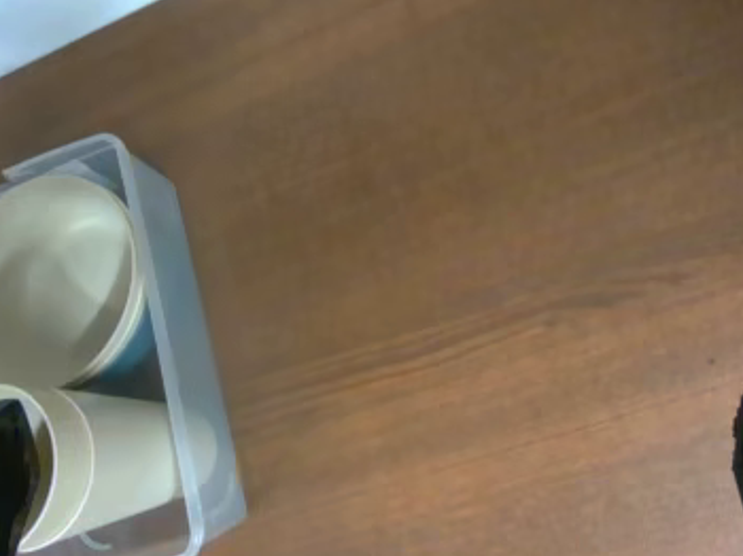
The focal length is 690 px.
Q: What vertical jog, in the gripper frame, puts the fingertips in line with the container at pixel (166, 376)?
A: Down: 24.3 cm
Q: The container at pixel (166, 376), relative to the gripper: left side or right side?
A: left
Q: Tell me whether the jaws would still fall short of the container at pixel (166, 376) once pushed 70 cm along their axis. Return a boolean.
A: False
